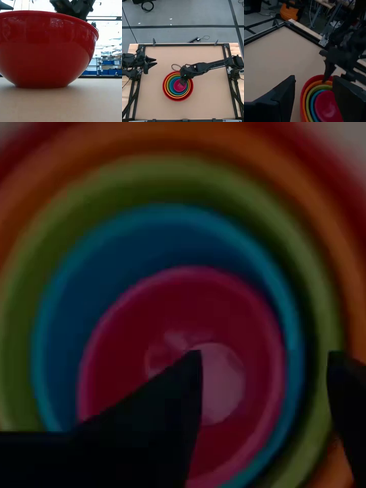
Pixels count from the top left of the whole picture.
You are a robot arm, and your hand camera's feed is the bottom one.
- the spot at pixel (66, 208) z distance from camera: 18.6 cm.
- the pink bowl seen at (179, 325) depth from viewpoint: 18.2 cm.
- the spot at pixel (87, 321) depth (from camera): 20.0 cm.
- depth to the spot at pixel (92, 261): 19.3 cm.
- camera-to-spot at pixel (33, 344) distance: 20.1 cm.
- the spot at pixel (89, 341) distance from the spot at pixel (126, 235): 6.6 cm.
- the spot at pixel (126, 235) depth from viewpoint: 18.4 cm.
